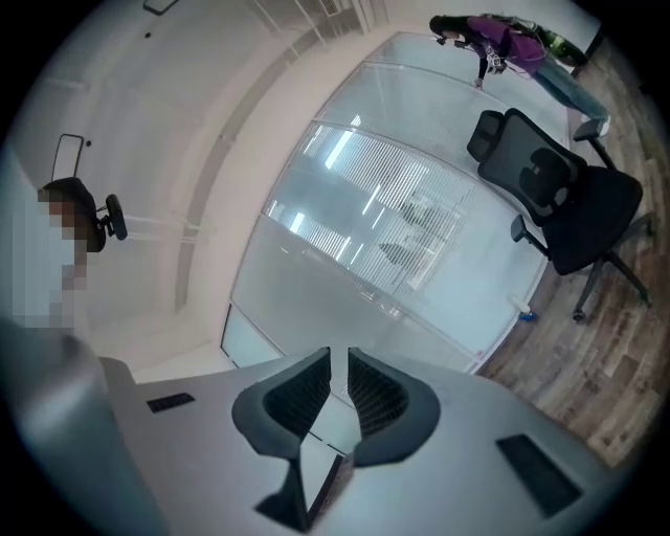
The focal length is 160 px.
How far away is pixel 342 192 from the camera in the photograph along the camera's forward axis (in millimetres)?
1110

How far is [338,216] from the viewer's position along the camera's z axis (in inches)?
44.46

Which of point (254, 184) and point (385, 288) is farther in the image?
point (254, 184)

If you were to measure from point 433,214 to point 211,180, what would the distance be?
8.289 feet

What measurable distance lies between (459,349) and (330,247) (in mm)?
1186

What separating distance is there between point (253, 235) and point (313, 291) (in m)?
0.841

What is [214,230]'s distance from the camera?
1.694 m

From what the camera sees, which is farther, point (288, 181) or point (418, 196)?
point (288, 181)

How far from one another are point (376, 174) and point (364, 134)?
1.270 feet

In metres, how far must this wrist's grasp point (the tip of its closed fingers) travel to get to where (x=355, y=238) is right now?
1.028

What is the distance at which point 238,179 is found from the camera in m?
1.516

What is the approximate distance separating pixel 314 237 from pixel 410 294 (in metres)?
0.812

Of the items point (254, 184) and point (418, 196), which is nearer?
point (418, 196)

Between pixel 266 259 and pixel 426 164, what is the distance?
4.924 ft

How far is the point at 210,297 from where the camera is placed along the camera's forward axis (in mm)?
1777

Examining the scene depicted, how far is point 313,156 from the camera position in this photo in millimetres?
1183

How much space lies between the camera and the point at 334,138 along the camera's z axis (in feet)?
3.632

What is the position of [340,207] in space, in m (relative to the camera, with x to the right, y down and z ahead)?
(0.026, -0.436, 1.121)

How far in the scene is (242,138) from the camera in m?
1.509

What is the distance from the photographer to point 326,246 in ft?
3.855

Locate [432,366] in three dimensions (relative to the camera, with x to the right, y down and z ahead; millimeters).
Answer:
(680, 712, 916)

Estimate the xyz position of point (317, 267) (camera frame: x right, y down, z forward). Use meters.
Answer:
(-0.150, 0.004, 1.210)

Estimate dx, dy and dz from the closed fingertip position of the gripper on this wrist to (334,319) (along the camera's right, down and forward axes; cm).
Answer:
(-1.4, 35.4, 107.6)

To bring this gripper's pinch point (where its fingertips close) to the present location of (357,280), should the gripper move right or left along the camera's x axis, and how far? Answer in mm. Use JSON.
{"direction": "right", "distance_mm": 149}

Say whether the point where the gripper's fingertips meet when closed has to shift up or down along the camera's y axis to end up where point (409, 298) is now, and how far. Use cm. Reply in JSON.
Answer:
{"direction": "down", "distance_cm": 15.8}
